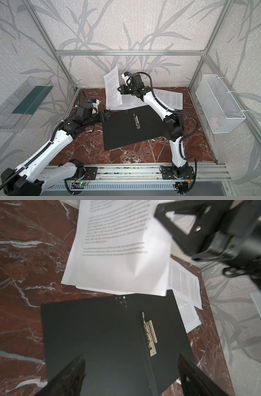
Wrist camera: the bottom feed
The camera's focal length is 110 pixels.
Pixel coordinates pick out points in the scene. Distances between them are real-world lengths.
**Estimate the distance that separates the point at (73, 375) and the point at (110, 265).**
16.3 cm

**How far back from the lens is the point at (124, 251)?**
18.8 cm

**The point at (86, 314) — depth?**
29.7 cm

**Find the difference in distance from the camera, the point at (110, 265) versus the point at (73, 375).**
12.4 cm

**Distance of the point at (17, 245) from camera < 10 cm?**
no

